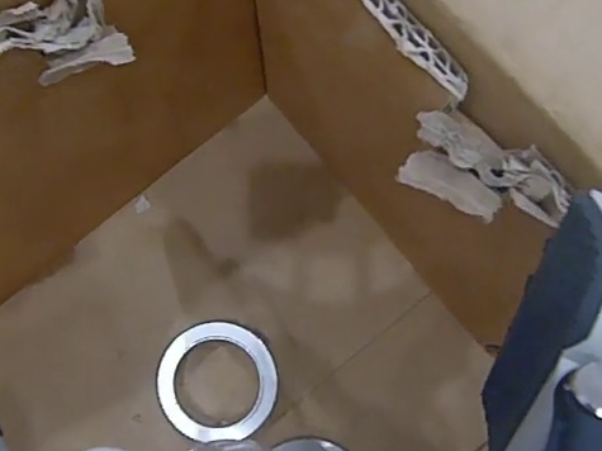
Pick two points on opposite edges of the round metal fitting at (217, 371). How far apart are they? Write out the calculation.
Physical size ≈ 4.9 cm
Edge pixels: (217, 321), (217, 441)
Apparent size = 441 − 321 = 120 px
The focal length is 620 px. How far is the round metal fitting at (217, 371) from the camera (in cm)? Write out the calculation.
Depth = focal length × physical size / apparent size = 620 × 4.9 / 120 = 25.3 cm
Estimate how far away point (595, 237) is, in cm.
8.9
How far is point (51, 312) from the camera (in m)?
0.27
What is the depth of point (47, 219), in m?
0.23
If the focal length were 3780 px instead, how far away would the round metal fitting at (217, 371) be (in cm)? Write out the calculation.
Depth = focal length × physical size / apparent size = 3780 × 4.9 / 120 = 154.3 cm
